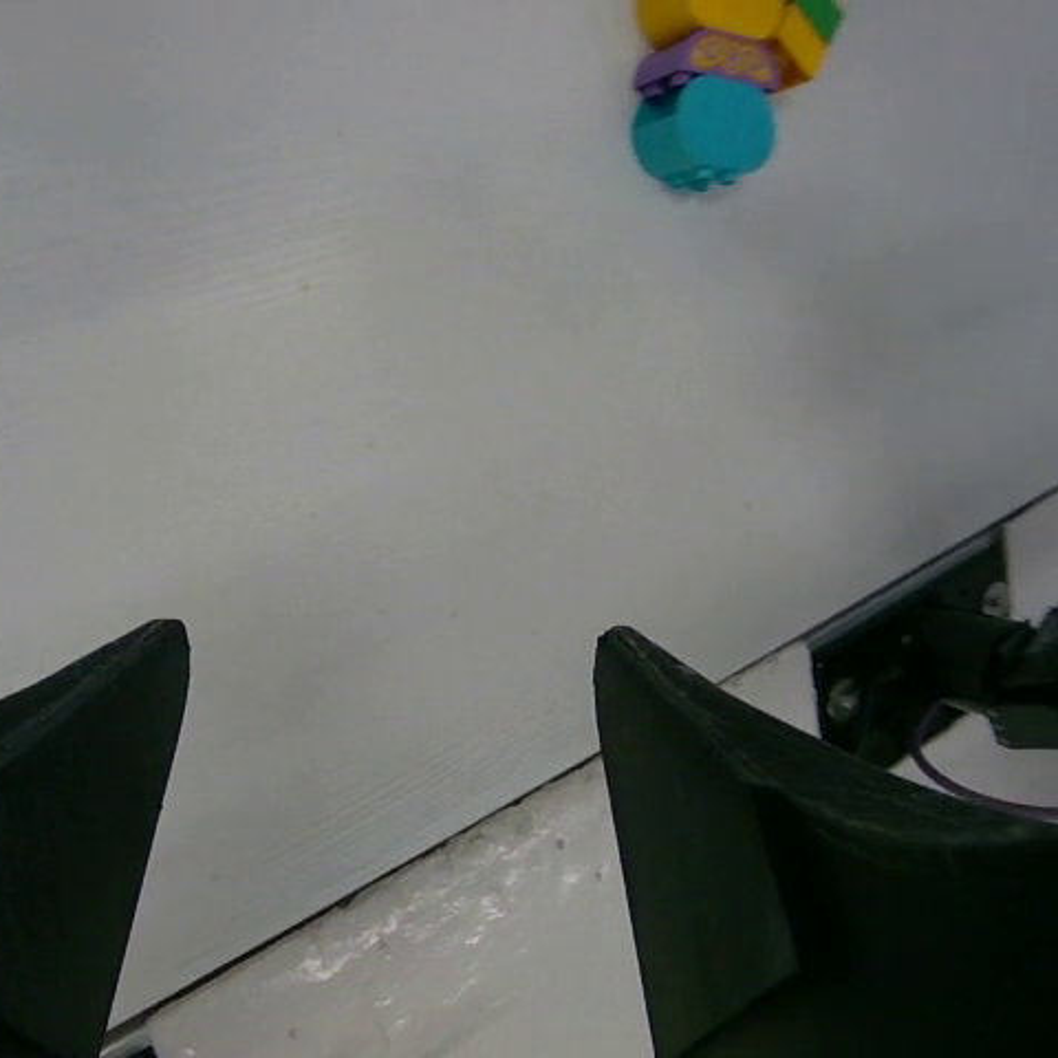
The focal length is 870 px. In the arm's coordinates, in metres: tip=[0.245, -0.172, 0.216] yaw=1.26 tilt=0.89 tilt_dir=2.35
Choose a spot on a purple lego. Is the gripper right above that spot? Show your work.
Purple lego: pixel (713, 54)
Where the gripper would land: (139, 530)
Gap right in the image ≈ 0.243 m
Gap up in the image ≈ 0.204 m
Image right, in the arm's axes = (cos(yaw), sin(yaw)) = (cos(1.26), sin(1.26)) = (0.306, 0.952)
Image up, in the arm's axes = (-sin(yaw), cos(yaw)) = (-0.952, 0.306)
Move = gap right × image right + gap up × image up = 0.243 × (0.306, 0.952) + 0.204 × (-0.952, 0.306) = (-0.120, 0.294) m
New position = tip + move = (0.245, -0.172) + (-0.120, 0.294) = (0.125, 0.122) m
Distance to move = √((-0.120)² + 0.294²) = 0.318 m
Lined up (within 0.02 m)? 0.318 ≥ 0.02, so no
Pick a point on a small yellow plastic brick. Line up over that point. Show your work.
Small yellow plastic brick: pixel (801, 45)
Where the gripper would land: (139, 530)
Gap right in the image ≈ 0.299 m
Gap up in the image ≈ 0.219 m
Image right, in the arm's axes = (cos(yaw), sin(yaw)) = (cos(1.26), sin(1.26)) = (0.306, 0.952)
Image up, in the arm's axes = (-sin(yaw), cos(yaw)) = (-0.952, 0.306)
Move = gap right × image right + gap up × image up = 0.299 × (0.306, 0.952) + 0.219 × (-0.952, 0.306) = (-0.117, 0.352) m
New position = tip + move = (0.245, -0.172) + (-0.117, 0.352) = (0.128, 0.180) m
Distance to move = √((-0.117)² + 0.352²) = 0.371 m
Already lined up (within 0.02 m)? 0.371 ≥ 0.02, so no
